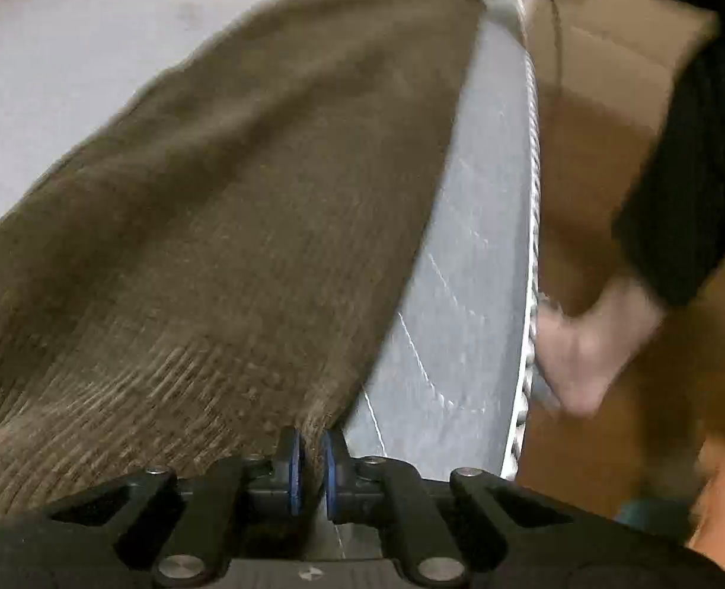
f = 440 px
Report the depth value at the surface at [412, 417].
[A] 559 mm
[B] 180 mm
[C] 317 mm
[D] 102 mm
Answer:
[B] 180 mm
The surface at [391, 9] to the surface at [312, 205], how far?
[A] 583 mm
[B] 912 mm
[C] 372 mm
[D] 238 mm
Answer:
[C] 372 mm
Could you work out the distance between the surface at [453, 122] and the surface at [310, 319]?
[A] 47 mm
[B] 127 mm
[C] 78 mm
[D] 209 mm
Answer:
[D] 209 mm
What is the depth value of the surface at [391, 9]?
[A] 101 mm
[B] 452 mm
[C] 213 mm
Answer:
[B] 452 mm
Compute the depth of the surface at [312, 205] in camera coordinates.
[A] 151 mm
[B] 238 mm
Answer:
[B] 238 mm
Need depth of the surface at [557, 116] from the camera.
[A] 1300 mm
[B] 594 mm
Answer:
[A] 1300 mm
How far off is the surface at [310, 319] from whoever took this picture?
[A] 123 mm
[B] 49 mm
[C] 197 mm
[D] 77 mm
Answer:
[C] 197 mm
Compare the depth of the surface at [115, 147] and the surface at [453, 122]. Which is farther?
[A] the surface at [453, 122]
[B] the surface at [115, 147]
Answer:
[A] the surface at [453, 122]
